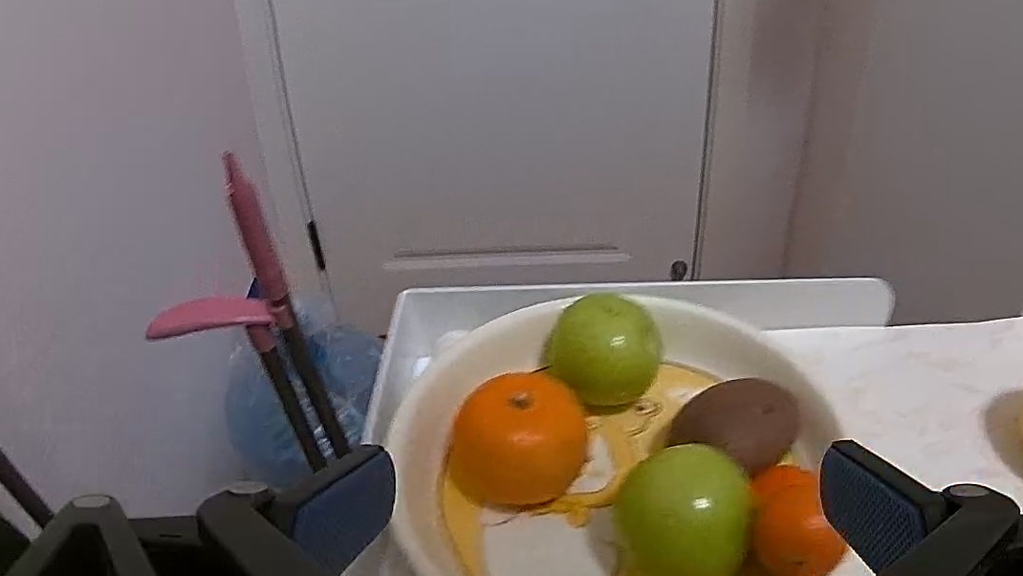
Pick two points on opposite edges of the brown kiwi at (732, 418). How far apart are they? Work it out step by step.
True size ≈ 4.9 cm
Endpoints: (689, 402), (796, 442)
Apparent size = √((796 − 689)² + (442 − 402)²) = 114 px
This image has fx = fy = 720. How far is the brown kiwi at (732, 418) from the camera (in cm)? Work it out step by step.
Distance from the camera = focal length × true size / apparent size = 720 × 4.9 / 114 = 30.9 cm
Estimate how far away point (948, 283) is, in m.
0.81
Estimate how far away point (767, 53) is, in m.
1.18
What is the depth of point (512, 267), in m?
1.41
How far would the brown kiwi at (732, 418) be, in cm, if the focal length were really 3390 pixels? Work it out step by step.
Distance from the camera = focal length × true size / apparent size = 3390 × 4.9 / 114 = 145.7 cm
